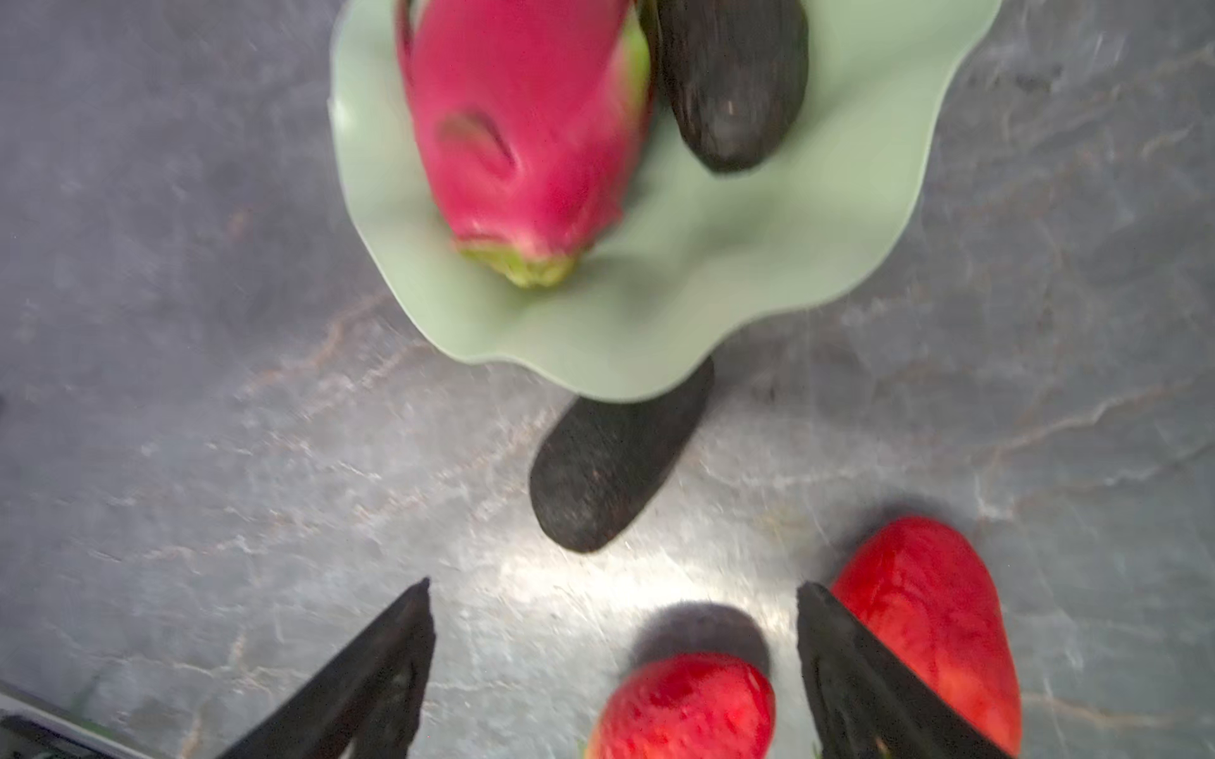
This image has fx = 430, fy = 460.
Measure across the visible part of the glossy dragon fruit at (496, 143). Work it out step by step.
True span ≈ 7.5 cm
Edge pixels: (417, 143), (640, 143)
Span in pixels = 640 - 417 = 223 px
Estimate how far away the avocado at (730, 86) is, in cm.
14.8
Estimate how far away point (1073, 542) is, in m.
0.150
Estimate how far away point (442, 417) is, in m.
0.231
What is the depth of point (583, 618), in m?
0.203
